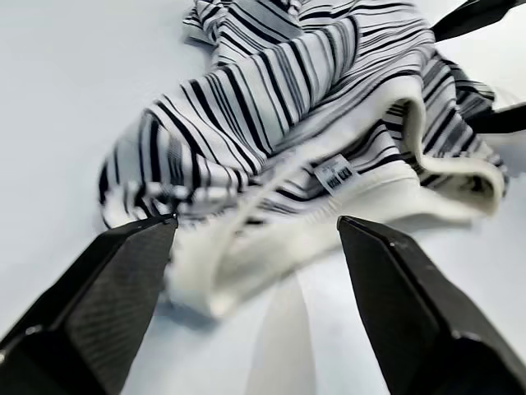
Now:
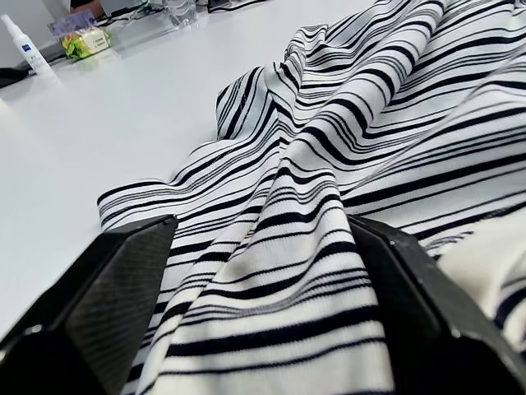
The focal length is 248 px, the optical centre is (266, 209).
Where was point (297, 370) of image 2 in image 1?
out of view
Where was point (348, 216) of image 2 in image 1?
moved
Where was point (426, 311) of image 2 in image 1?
on the gripper
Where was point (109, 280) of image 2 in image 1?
on the gripper
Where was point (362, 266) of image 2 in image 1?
moved
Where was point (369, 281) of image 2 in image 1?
moved
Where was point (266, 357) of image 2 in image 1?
out of view
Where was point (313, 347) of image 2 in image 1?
out of view
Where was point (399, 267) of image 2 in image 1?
on the gripper
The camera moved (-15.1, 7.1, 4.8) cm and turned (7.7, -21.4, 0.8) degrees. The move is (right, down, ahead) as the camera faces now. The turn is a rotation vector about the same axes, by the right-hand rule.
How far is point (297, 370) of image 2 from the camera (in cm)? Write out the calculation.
In image 1: out of view, so can't triangulate
Depth by eye ≈ 6.1 cm
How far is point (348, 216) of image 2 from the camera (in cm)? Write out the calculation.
In image 1: it moved, so can't triangulate
Depth by eye ≈ 8.8 cm
